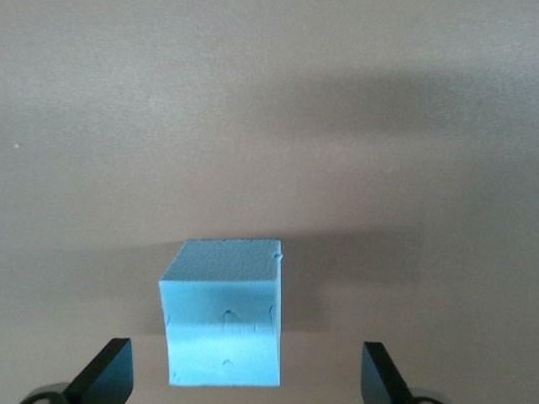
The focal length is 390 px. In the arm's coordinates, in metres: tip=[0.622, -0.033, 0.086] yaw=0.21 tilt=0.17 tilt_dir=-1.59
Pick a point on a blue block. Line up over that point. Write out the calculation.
Blue block: at (223, 312)
Where the gripper would land: (253, 328)
Gap right in the image: about -0.014 m
Gap up in the image: about 0.009 m
Image right, in the arm's axes = (cos(yaw), sin(yaw)) = (cos(0.21), sin(0.21)) = (0.978, 0.208)
Image up, in the arm's axes = (-sin(yaw), cos(yaw)) = (-0.208, 0.978)
Move = gap right * image right + gap up * image up = -0.014 * (0.978, 0.208) + 0.009 * (-0.208, 0.978) = (-0.016, 0.006) m
Target = tip + move = (0.622, -0.033) + (-0.016, 0.006) = (0.606, -0.027) m
Length of the move = sqrt((-0.016)^2 + 0.006^2) = 0.017 m
Lined up before moving (within 0.02 m)? 0.017 < 0.02, so yes
